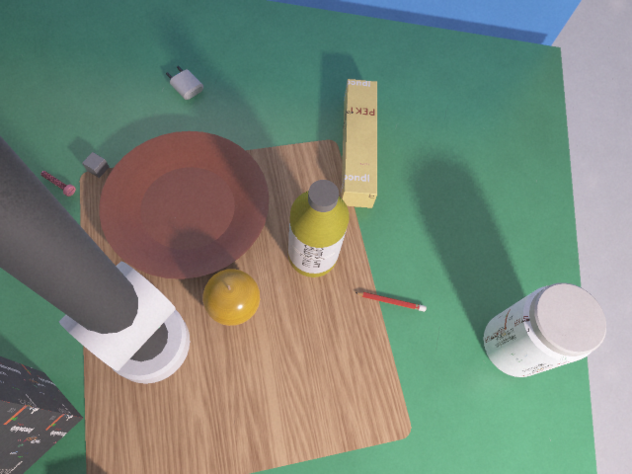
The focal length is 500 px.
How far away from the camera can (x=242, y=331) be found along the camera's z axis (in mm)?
594

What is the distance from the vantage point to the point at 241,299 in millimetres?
551

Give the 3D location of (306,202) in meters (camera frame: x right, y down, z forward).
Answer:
(-0.010, -0.035, 0.512)

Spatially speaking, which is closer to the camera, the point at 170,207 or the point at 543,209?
the point at 170,207

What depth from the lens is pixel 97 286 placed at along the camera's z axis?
0.367 metres

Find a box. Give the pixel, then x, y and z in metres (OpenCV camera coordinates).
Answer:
[359,144], at (0.058, -0.123, 0.667)

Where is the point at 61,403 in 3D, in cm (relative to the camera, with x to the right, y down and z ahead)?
(-26.2, 17.1, 51.6)

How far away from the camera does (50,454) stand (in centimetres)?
52.7

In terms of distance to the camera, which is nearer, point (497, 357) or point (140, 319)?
point (140, 319)

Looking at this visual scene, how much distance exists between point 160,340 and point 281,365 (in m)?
0.142

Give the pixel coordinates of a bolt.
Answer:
(59,184)

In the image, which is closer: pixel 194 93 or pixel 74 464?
pixel 74 464

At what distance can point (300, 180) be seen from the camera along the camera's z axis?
26.87 inches

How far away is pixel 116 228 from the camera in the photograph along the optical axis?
0.616 m

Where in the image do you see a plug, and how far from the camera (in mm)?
[186,84], 715 mm

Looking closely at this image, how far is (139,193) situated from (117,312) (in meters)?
0.279

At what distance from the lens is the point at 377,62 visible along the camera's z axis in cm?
77.8

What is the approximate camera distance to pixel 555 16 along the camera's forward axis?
0.830 m

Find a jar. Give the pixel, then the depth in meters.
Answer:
[545,330], 0.483 meters

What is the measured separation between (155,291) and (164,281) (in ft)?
0.555

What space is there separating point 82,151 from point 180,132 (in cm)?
13.5
